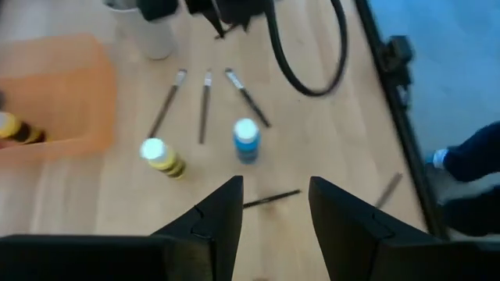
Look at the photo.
Input: Would nudging the camera leftward bring the yellow bottle near <164, 159> closer to the middle of the view?
[A] no
[B] yes
Output: B
Input: If a sheet slid horizontally across the camera's lens and covered the yellow bottle near <164, 159> before the blue bottle near <245, 133>, which side did it come in from, right or left?
[A] left
[B] right
Output: A
